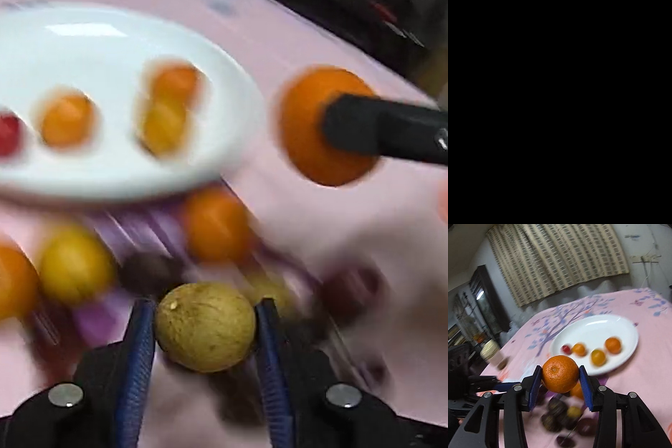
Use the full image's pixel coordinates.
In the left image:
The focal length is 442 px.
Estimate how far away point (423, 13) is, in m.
1.184
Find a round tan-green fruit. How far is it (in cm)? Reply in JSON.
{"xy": [206, 326], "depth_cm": 11.1}
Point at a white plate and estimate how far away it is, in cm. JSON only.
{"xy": [37, 56], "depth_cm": 34.1}
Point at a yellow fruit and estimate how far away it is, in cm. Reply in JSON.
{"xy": [76, 265], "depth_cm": 18.3}
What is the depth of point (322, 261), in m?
0.257
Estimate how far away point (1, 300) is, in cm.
17.1
